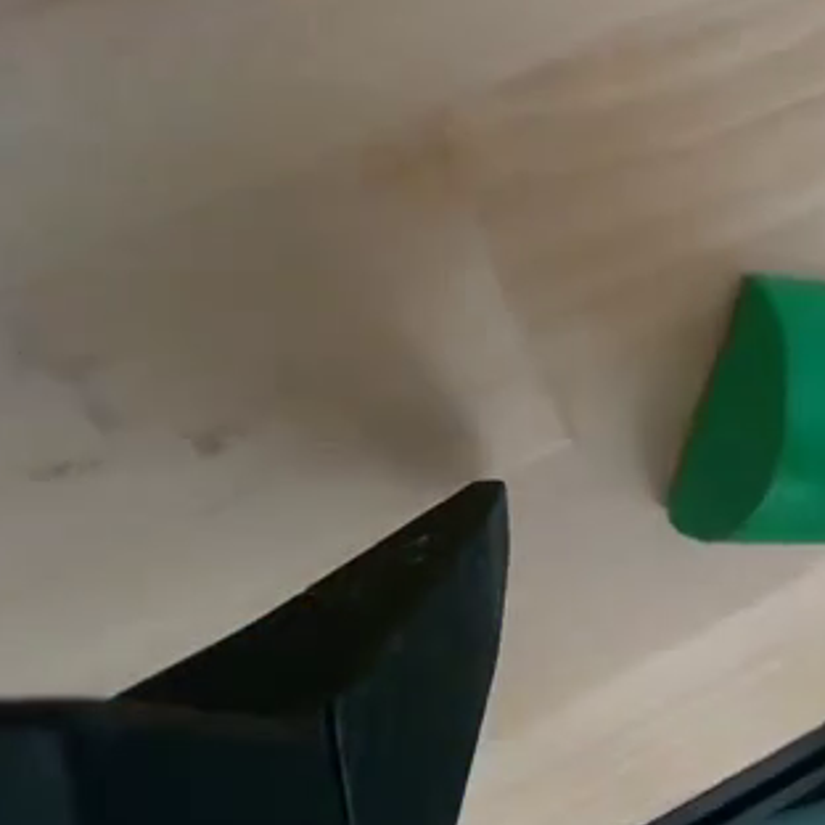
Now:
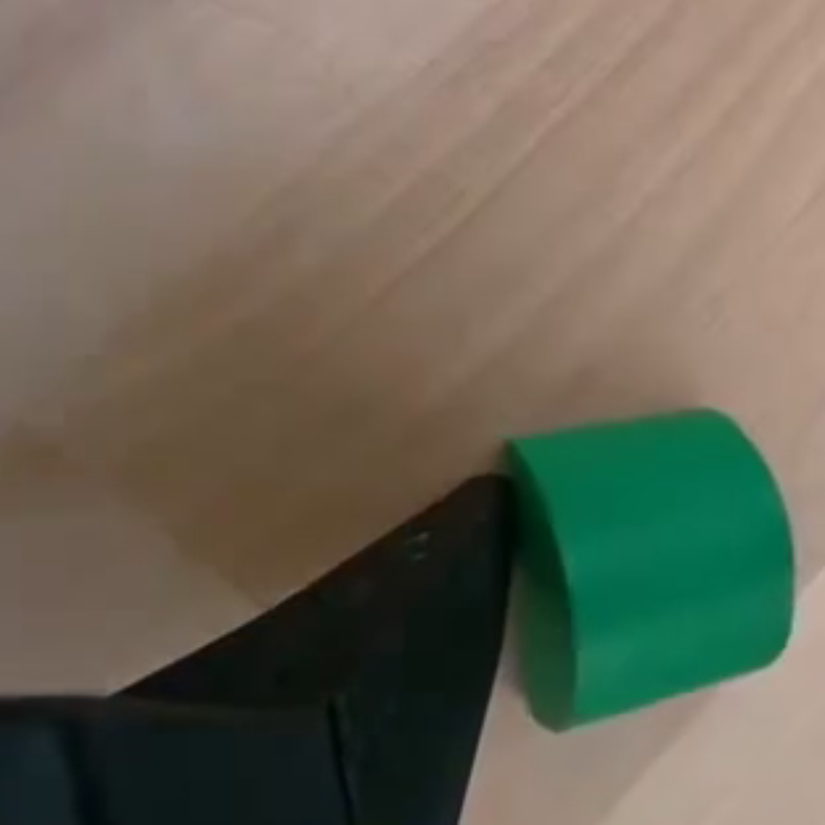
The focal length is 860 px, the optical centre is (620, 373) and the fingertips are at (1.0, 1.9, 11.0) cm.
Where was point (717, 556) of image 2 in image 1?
out of view
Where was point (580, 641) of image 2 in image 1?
[779, 467]
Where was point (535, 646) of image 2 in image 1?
[717, 459]
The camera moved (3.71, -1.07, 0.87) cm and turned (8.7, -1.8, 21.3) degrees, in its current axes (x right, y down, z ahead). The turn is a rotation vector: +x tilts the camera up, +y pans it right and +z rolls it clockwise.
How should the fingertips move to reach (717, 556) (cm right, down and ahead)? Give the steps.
Match in image 1: out of view, so can't triangulate
Depth ≈ 10.1 cm
Right of the camera = (x - centre x) * depth / focal length = (717 - 620) * 10.1 / 860 = 1.1 cm
Down from the camera = (y - centre y) * depth / focal length = (556 - 373) * 10.1 / 860 = 2.1 cm
Offset = (right, down, depth) - fingertips = (1.1, 2.1, 10.1) - (1.0, 1.9, 11.0) = (0.1, 0.2, -0.9) cm
Between the fingers? yes
